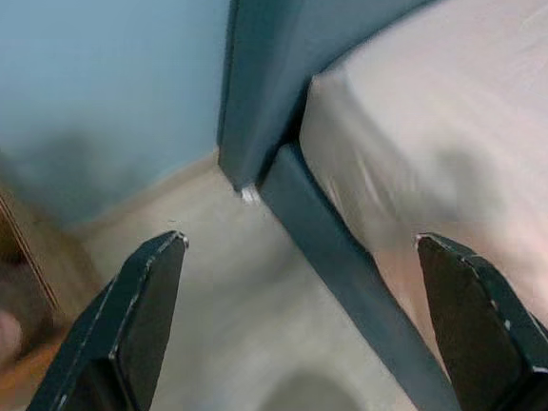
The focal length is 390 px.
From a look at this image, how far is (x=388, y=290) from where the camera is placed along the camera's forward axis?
0.538 meters

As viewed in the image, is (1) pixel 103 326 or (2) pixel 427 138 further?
(2) pixel 427 138

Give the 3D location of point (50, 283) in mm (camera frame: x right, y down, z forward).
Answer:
(-236, 83, 410)

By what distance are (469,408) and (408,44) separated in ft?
1.621

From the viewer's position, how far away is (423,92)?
0.458 metres

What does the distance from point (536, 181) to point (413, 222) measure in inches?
5.68

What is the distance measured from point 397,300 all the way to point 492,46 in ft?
1.192

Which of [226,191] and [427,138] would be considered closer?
[427,138]

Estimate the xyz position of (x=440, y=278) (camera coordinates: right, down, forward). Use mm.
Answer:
(43, 19, 99)

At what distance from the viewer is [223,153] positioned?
72.7cm

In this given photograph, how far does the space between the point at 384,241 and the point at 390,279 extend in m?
0.059

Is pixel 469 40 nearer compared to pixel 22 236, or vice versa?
pixel 22 236

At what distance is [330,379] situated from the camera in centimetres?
78.4

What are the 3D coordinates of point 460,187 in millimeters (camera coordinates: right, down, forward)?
(198, -19, 408)

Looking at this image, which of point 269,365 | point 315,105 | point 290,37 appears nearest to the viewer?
point 290,37

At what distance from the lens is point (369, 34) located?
1.604 feet

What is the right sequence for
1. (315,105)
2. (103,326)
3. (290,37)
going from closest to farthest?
(103,326) < (290,37) < (315,105)

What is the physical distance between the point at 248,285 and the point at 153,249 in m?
0.742

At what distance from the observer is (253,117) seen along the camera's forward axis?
51.3 centimetres

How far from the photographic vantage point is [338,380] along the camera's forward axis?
0.786 metres

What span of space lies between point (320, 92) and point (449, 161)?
167 mm

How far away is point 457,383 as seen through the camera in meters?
0.089

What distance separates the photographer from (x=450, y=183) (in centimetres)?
40.9
